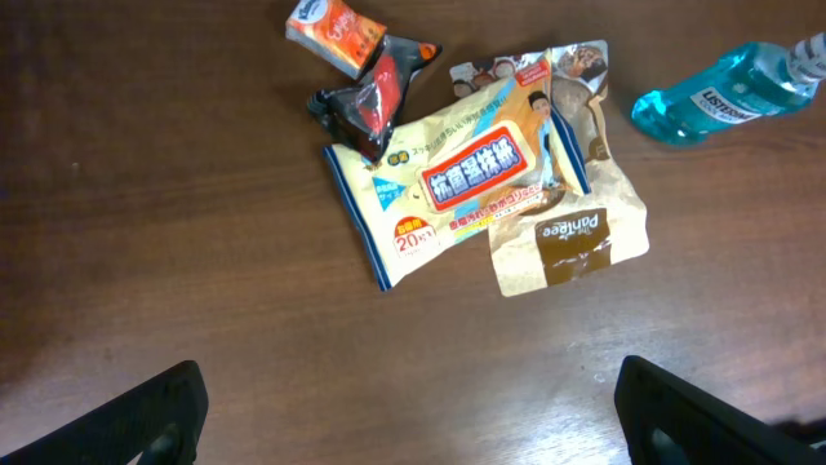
Operator: right of the claw: the small orange packet?
1. No 2. Yes
Robot: 1
Operator: right of the claw: the blue mouthwash bottle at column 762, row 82?
1. Yes 2. No
Robot: 1
Operator: Teleop check — nudging the hand 500 millimetres forward, would it still be short of the blue mouthwash bottle?
1. Yes 2. No
Robot: 2
Operator: What is the projected distance from the fingertips to the small orange packet along the approach direction?
1. 92 millimetres 2. 326 millimetres 3. 174 millimetres 4. 49 millimetres
Robot: 2
